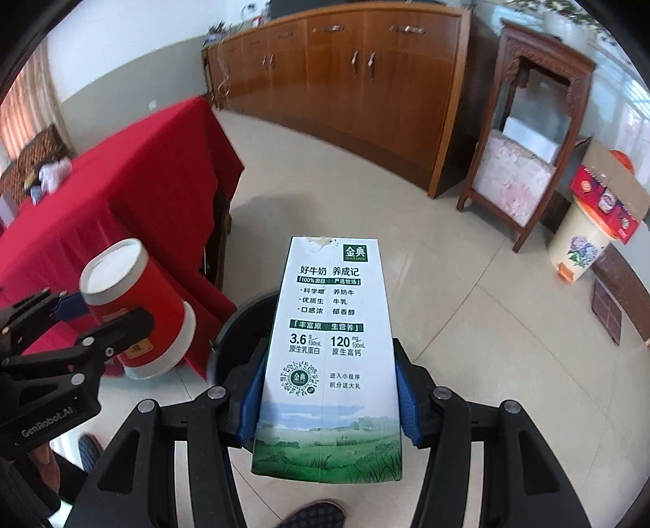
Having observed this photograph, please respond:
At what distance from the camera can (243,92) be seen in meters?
1.406

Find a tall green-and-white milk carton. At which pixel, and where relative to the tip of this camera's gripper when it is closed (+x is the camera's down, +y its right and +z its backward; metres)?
[329,345], offset (-0.009, -0.001, 0.028)

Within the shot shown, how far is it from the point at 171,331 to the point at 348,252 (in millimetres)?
122

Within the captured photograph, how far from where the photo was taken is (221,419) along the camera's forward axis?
6.6 cm

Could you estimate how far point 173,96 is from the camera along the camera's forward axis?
175.8 cm

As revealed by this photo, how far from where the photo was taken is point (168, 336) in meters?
0.134

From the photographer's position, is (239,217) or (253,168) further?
(253,168)

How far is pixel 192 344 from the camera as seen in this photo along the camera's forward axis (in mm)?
326

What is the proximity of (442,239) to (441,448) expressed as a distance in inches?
31.46

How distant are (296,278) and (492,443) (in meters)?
0.113

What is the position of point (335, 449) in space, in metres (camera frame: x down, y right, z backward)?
(0.060, 0.002, -0.074)

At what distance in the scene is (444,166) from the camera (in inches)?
30.20

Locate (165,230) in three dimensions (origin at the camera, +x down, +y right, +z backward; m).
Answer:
(-0.067, -0.218, -0.278)

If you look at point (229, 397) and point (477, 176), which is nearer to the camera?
point (229, 397)

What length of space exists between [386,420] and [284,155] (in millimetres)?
1240

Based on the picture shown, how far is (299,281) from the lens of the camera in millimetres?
123

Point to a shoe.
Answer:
(313,516)

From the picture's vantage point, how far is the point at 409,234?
0.759 m

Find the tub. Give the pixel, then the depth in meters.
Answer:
(157, 298), 0.124 meters

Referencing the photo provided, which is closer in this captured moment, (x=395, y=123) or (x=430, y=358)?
(x=430, y=358)
